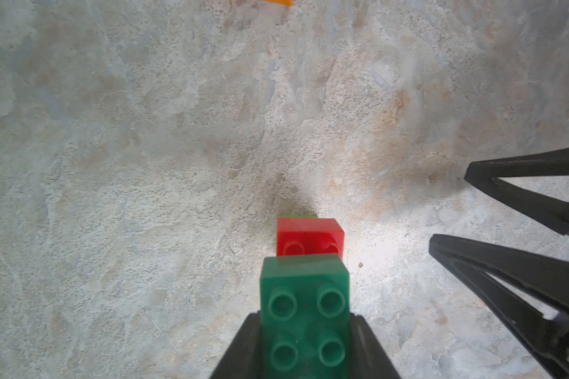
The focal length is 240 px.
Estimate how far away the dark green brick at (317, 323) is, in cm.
7.6
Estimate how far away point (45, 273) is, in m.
0.173
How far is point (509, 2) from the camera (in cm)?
17.0
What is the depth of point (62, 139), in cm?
15.7
